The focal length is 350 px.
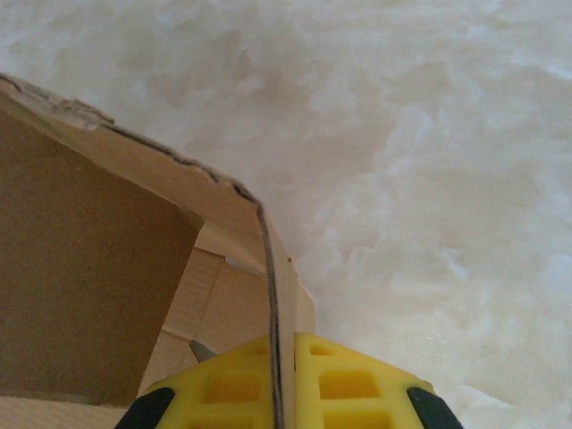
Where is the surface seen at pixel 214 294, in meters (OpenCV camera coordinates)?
(-0.040, 0.043, 0.198)

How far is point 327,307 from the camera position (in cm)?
18.7

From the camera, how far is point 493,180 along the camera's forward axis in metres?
0.183

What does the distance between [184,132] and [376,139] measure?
0.121m

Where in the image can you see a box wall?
[273, 269]

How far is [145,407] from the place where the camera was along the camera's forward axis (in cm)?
5.8

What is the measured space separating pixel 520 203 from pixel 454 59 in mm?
90

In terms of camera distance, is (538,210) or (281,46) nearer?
(538,210)

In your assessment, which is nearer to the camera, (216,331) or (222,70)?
(216,331)

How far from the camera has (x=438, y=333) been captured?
0.569 feet

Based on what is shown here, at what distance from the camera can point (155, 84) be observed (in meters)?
0.241

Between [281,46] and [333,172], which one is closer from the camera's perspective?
[333,172]

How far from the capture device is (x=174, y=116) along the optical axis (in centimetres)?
23.2

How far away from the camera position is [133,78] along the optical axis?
0.807 feet

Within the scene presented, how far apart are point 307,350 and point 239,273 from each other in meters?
0.123

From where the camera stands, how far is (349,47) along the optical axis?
21.7 centimetres

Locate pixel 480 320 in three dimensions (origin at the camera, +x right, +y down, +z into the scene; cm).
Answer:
(9.5, 5.0, 17.1)

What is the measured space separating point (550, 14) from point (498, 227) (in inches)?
5.00
